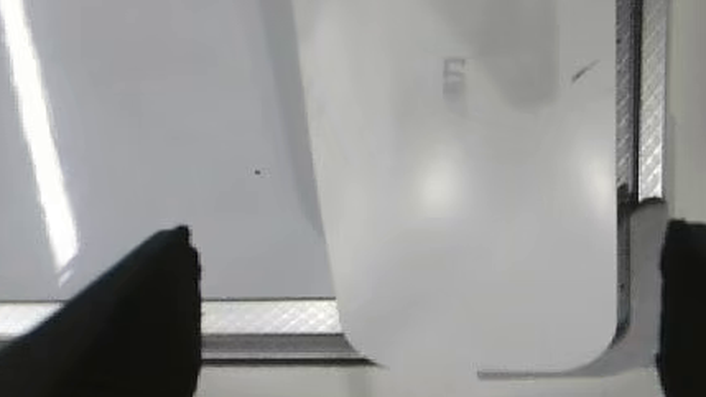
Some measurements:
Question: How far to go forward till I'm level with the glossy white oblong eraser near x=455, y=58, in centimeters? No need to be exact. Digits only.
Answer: 5

